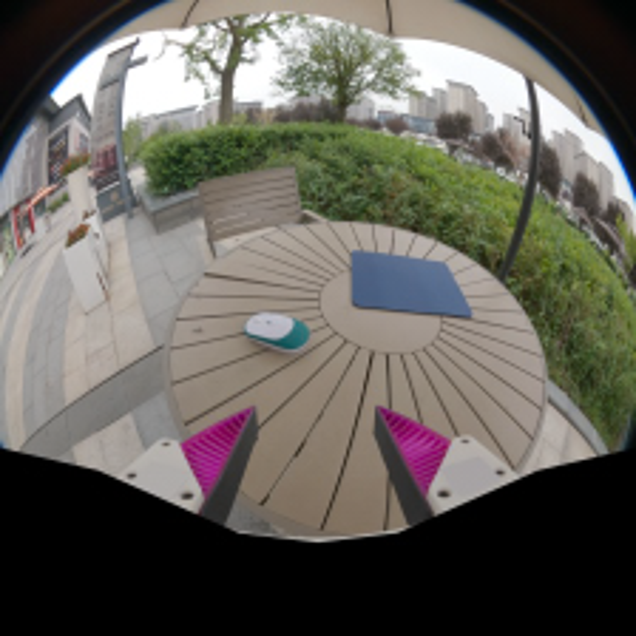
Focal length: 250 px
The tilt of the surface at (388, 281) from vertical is 88°.
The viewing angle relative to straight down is 46°.
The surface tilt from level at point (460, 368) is 0°.
